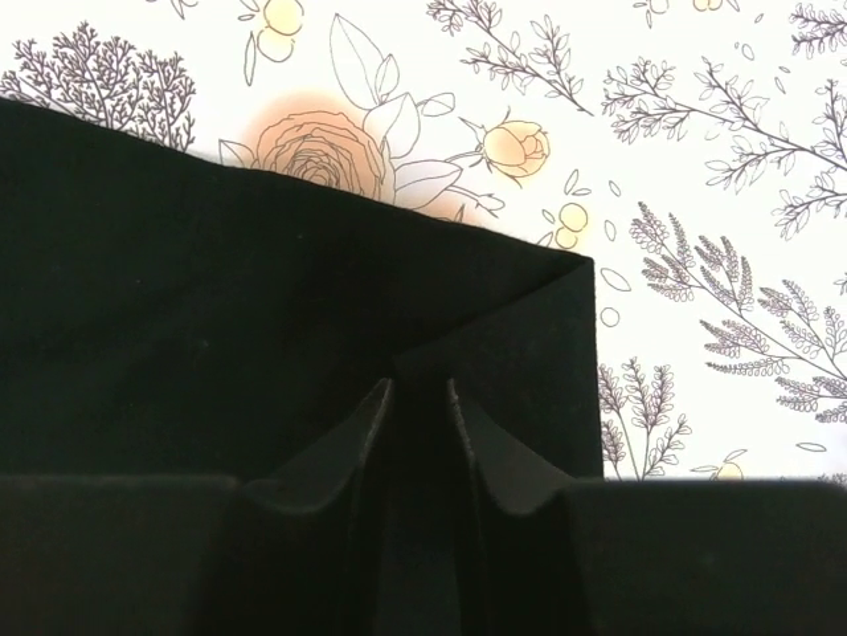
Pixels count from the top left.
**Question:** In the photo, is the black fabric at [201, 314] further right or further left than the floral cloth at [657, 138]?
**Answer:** left

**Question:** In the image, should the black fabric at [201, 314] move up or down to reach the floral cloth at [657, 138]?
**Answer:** up

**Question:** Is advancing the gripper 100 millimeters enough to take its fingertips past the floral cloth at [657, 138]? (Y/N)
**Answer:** Y

